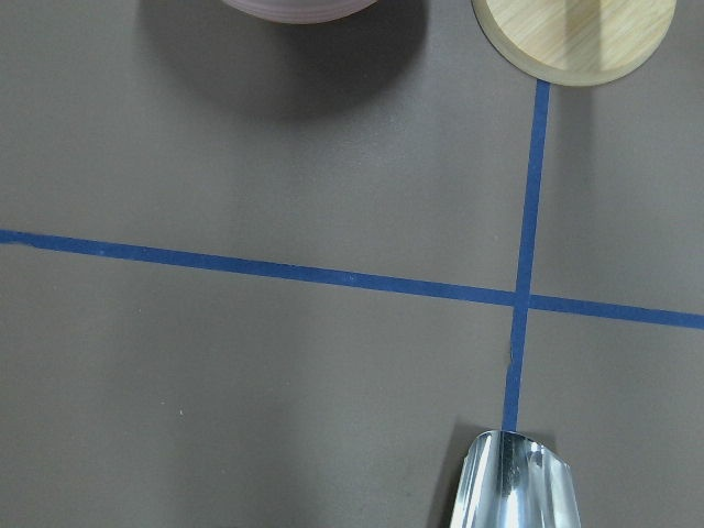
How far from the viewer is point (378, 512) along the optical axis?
1.115 ft

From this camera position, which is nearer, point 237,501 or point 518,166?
point 237,501

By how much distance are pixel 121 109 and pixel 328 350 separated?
22.0 centimetres

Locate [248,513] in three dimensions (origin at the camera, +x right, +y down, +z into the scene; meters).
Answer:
(-0.070, 0.166, 0.336)

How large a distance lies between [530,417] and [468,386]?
48 millimetres

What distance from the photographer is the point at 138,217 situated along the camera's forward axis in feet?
1.139

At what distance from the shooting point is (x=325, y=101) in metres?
0.359

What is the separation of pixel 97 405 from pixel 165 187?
15.2 centimetres

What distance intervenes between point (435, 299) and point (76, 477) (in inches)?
10.45

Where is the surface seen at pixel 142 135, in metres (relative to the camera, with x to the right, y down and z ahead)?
(-0.146, -0.088, 0.352)

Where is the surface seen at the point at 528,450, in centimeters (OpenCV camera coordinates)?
(11.5, 12.4, 33.5)

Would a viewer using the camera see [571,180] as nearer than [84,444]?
No

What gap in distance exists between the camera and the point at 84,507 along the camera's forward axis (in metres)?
0.332

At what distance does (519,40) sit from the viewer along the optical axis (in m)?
0.357

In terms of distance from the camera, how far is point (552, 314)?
35.5 centimetres

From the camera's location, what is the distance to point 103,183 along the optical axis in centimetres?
34.8

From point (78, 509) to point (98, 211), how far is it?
19.7 centimetres

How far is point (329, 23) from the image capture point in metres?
0.364

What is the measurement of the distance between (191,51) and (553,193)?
10.81 inches

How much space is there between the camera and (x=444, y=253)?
35.4 cm
